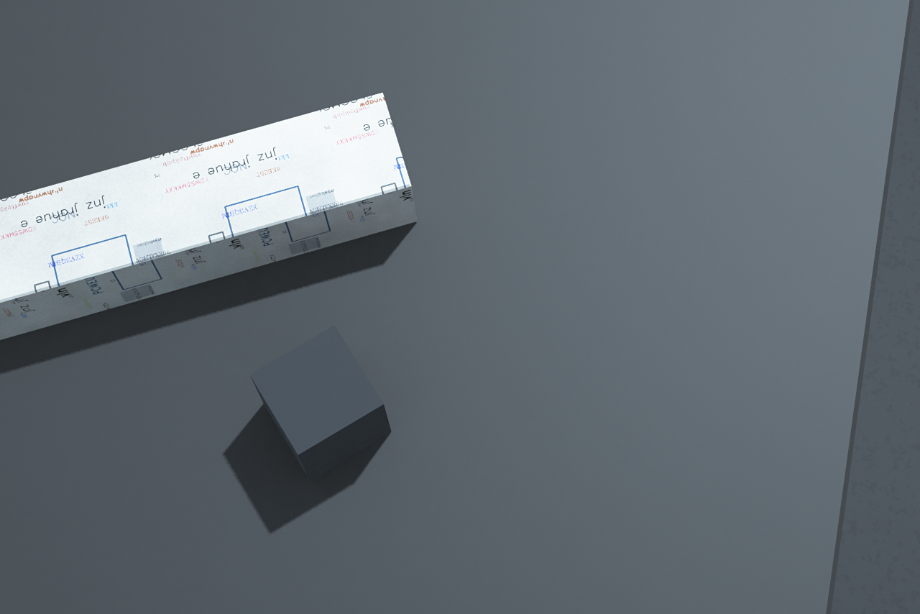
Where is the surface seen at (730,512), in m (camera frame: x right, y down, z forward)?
(0.102, 0.078, 0.705)

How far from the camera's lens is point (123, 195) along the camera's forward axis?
721 mm

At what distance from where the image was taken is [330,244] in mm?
747

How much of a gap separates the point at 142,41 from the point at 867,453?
841mm

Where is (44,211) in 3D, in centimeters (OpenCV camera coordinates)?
(-16.0, -3.7, 72.0)

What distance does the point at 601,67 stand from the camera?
772mm

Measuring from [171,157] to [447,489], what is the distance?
167 mm

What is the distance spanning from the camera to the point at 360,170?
72.1 cm

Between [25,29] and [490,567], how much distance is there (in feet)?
0.996

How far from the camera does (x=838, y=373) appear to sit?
0.722 metres

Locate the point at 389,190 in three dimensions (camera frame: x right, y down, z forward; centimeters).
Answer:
(-2.7, -4.5, 71.7)

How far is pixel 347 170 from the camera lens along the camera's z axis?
2.365 feet

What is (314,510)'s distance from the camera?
28.06 inches

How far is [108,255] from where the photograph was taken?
0.713 metres

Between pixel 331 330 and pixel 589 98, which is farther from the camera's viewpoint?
pixel 589 98

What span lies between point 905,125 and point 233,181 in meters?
0.955

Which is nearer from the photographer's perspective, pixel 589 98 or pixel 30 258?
pixel 30 258

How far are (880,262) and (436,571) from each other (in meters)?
0.892

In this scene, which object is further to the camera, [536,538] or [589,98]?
[589,98]

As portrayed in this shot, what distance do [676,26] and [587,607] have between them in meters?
0.246

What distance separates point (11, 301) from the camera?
0.711 metres
